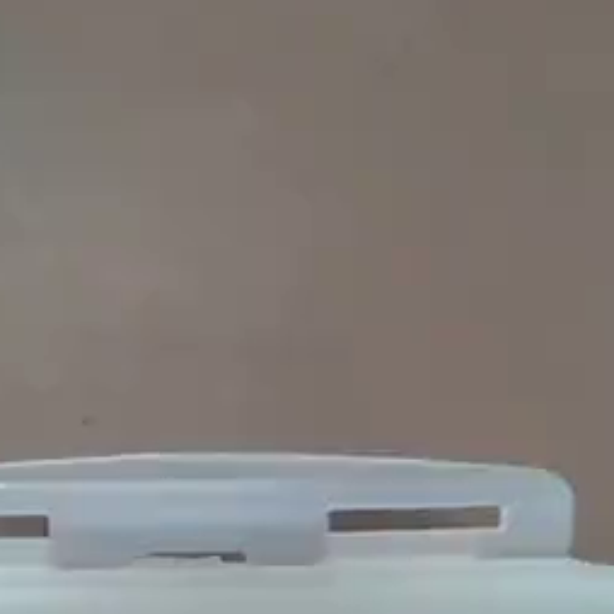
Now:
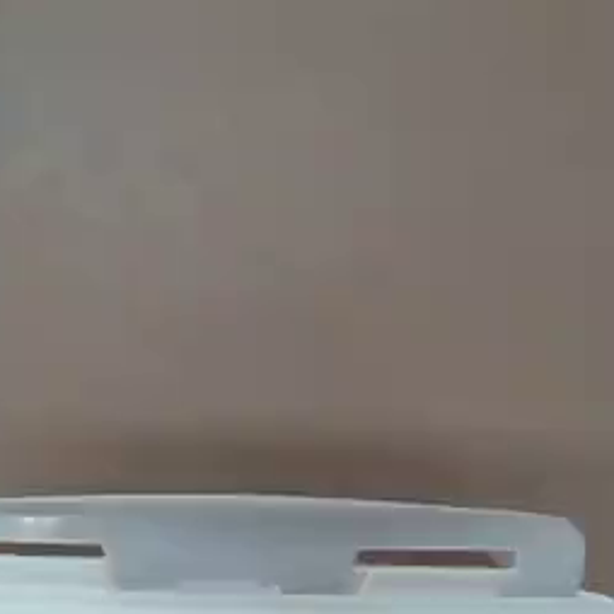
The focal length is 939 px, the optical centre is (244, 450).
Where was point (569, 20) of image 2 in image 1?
[492, 26]
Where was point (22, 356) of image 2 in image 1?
out of view
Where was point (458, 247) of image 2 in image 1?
[396, 248]
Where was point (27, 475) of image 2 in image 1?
out of view
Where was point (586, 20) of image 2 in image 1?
[508, 26]
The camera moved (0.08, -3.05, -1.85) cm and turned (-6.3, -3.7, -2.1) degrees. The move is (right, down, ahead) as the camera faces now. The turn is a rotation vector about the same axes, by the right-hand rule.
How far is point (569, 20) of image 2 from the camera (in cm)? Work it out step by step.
Same point in image 1: (492, 26)
Lens distortion: small
With the camera's turn undone = (492, 26) rotated by (6.3, 3.7, 2.1) degrees = (594, -104)
Shift in y = -104 - 20 = -124 px
Pixels from centre = -104 - 450 = -554 px
Depth = (focal length × move down - pixels from centre × move ahead) / shift = (939 × (-3.05) - (-554) × (-1.85)) / (-124) = (-2863.95 - 1024.9) / (-124) = -3888.85 / (-124) = 31.4 cm
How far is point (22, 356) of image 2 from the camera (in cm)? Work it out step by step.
Same point in image 1: out of view, so can't triangulate
Estimated depth ≈ 32.3 cm
